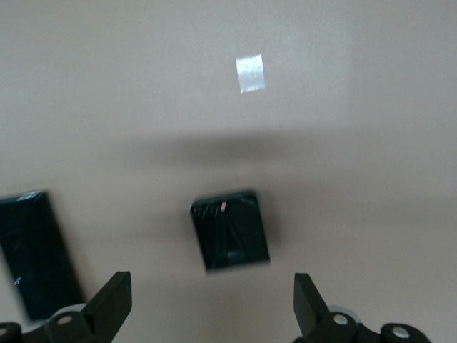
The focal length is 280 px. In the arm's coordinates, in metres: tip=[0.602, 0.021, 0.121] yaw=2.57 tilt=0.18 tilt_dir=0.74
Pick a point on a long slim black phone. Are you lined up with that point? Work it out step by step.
Long slim black phone: pixel (36, 254)
Where the gripper would land: (226, 204)
Gap right in the picture ≈ -0.221 m
Gap up in the picture ≈ -0.065 m
Picture right, in the arm's axes = (cos(yaw), sin(yaw)) = (cos(2.57), sin(2.57)) = (-0.841, 0.541)
Picture up, in the arm's axes = (-sin(yaw), cos(yaw)) = (-0.541, -0.841)
Move = gap right * picture right + gap up * picture up = -0.221 * (-0.841, 0.541) + (-0.065) * (-0.541, -0.841) = (0.221, -0.065) m
Target = tip + move = (0.602, 0.021) + (0.221, -0.065) = (0.823, -0.044) m
Length of the move = sqrt(0.221^2 + (-0.065)^2) = 0.230 m
Lined up (within 0.02 m)? 0.230 >= 0.02, so no
